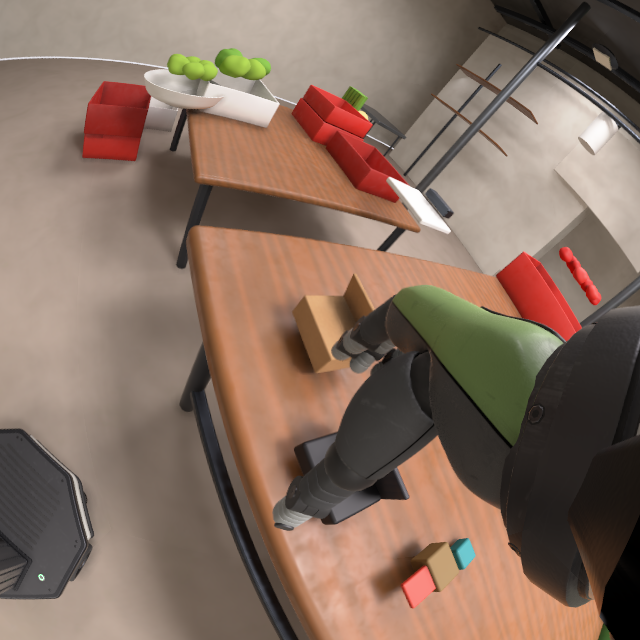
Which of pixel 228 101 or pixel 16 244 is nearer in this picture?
pixel 16 244

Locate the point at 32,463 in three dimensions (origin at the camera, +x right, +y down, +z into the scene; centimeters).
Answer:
(-80.3, 40.1, 52.8)

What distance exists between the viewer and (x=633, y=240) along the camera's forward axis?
2282 millimetres

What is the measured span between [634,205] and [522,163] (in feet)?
5.880

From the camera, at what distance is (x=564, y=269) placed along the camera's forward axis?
3851mm

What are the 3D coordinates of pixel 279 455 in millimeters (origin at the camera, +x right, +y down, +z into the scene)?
(-57, 191, 405)

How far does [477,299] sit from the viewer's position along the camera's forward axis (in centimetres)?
113.9

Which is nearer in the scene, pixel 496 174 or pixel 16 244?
pixel 16 244

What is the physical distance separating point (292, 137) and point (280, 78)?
12.461ft

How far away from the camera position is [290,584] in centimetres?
30.6

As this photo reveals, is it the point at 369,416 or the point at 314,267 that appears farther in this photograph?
the point at 314,267

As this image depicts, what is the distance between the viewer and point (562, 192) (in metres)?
3.060

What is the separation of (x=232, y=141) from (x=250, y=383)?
1353 mm

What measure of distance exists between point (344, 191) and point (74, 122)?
7.829 feet

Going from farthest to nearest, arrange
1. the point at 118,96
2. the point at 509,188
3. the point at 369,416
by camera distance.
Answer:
the point at 509,188, the point at 118,96, the point at 369,416

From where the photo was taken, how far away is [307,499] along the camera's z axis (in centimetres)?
11.2

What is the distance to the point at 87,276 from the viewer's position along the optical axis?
1.167 meters

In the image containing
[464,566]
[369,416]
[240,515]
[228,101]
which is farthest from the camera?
[228,101]

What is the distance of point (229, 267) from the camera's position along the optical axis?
1.819 feet

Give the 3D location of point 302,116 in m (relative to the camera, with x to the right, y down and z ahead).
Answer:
(-0.129, -1.495, 1.933)

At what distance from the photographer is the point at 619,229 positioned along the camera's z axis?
2422mm

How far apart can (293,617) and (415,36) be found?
7.333 metres

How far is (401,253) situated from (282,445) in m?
2.799
